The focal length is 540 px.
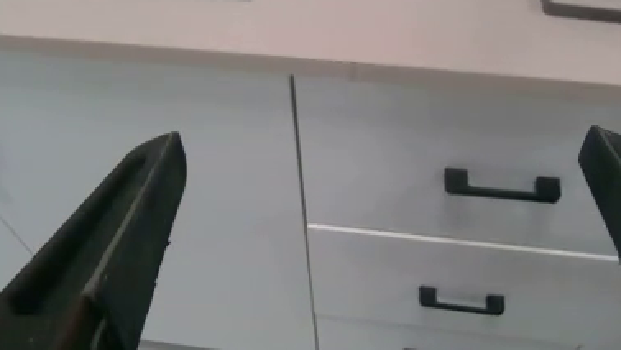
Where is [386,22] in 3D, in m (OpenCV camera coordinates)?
(0.057, -0.113, 0.393)

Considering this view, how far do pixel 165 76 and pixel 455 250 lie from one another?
342 mm

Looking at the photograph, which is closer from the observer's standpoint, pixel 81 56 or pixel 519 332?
pixel 81 56

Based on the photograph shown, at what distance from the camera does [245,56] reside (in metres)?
0.380

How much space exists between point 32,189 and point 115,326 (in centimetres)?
56.7

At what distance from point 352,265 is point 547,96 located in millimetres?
325

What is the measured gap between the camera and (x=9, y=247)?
28.11 inches

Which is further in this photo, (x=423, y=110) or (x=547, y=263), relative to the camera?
(x=547, y=263)

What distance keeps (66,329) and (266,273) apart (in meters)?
0.600

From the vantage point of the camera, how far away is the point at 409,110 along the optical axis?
1.355 ft

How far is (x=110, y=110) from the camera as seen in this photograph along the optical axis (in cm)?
46.7

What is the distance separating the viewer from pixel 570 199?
0.473 metres

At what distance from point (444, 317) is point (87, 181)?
0.467 meters

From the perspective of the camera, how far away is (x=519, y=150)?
16.99 inches

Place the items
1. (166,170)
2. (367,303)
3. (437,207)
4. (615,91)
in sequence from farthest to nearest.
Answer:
(367,303) → (437,207) → (615,91) → (166,170)

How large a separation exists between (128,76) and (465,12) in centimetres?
26.7

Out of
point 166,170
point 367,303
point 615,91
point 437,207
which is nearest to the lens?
point 166,170

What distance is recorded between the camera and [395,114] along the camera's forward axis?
41.9 cm

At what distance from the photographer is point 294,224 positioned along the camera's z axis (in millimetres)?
570

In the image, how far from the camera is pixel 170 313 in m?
0.812

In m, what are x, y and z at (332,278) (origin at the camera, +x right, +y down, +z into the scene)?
(0.029, 0.126, 0.655)

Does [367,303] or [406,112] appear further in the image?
[367,303]

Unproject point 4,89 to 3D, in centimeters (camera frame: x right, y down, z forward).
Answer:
(-25.8, -7.2, 46.8)
